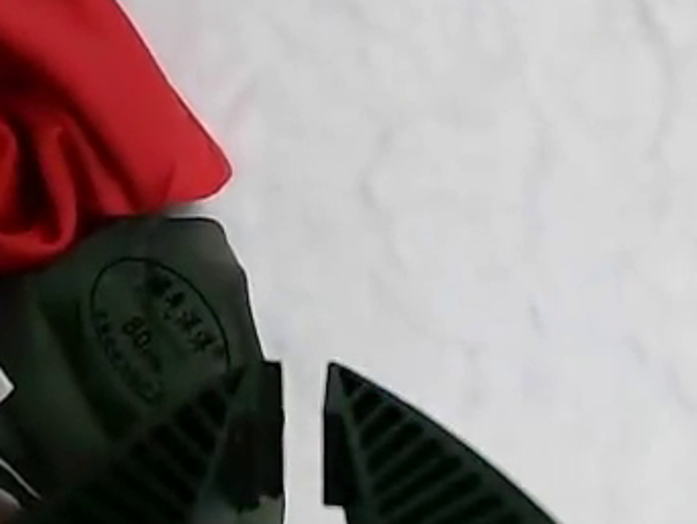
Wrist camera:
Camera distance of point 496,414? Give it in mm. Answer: 214 mm
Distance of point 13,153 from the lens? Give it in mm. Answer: 175 mm
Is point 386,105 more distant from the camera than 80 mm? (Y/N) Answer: Y
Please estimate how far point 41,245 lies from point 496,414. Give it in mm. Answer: 108 mm
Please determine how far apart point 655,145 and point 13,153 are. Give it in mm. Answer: 132 mm
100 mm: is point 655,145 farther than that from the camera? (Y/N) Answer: Y
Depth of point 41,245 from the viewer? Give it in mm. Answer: 173 mm
